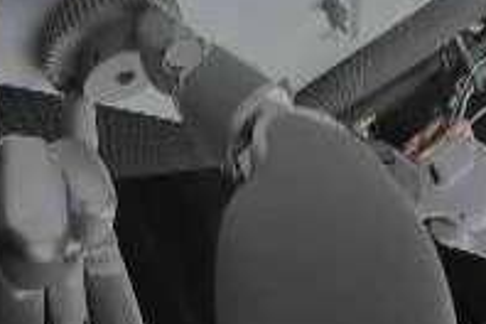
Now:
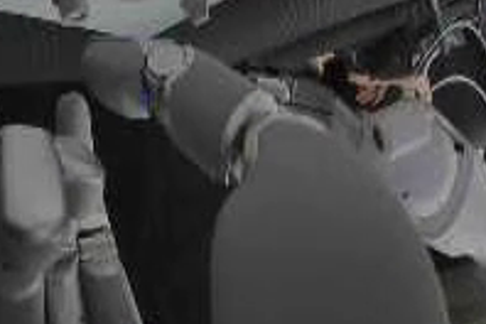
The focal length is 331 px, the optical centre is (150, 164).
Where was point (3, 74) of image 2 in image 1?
[130, 168]
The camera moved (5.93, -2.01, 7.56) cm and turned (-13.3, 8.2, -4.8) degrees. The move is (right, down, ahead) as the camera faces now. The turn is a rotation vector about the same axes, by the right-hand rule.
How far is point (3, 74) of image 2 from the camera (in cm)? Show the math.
In image 1: (130, 168)
Lens distortion: too large to triangulate
Depth by eye ≈ 27.1 cm
